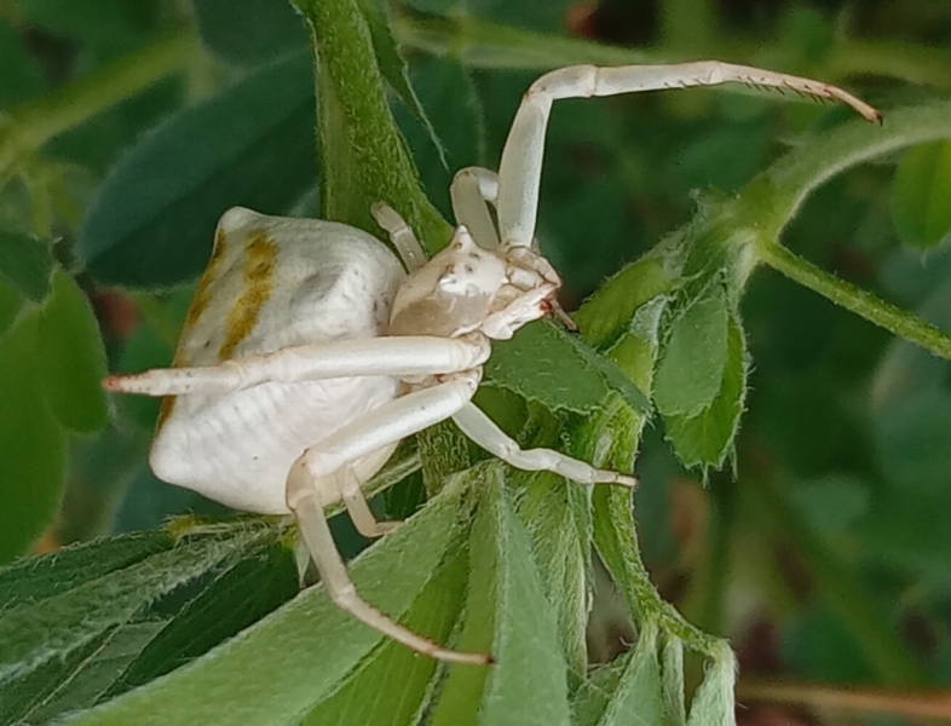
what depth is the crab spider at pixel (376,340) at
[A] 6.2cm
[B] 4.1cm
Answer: [B] 4.1cm
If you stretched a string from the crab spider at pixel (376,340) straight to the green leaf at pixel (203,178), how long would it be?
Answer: 0.9cm
